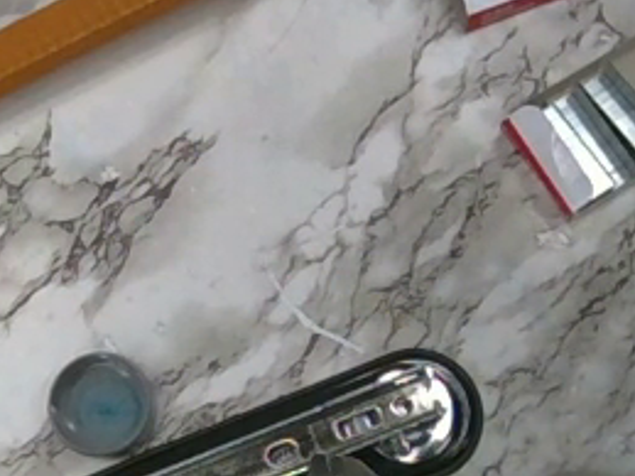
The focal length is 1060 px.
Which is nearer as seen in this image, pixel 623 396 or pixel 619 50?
pixel 623 396

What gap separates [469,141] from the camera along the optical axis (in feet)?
1.191

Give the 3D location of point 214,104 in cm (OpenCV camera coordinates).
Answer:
(-3.6, -4.5, 36.7)

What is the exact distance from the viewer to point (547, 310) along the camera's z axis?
346 millimetres

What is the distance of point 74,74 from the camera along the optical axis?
36.9 cm

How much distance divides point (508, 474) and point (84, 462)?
13.2 centimetres

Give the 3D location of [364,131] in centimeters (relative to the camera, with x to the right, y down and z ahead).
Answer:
(1.4, -3.5, 36.4)

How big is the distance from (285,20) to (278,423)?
0.144 m

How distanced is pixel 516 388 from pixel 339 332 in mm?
58

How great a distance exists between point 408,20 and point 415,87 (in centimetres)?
2.4

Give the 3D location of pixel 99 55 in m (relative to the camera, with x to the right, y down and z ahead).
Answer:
(-0.077, -0.063, 0.372)

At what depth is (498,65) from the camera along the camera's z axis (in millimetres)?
372

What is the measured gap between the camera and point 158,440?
33.0 cm

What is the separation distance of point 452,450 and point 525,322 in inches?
1.96

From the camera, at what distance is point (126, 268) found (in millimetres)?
348

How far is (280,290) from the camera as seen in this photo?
0.346m

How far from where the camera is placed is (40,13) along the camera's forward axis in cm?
35.2

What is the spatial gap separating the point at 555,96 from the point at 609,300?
0.070 meters

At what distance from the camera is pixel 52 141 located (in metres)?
0.362
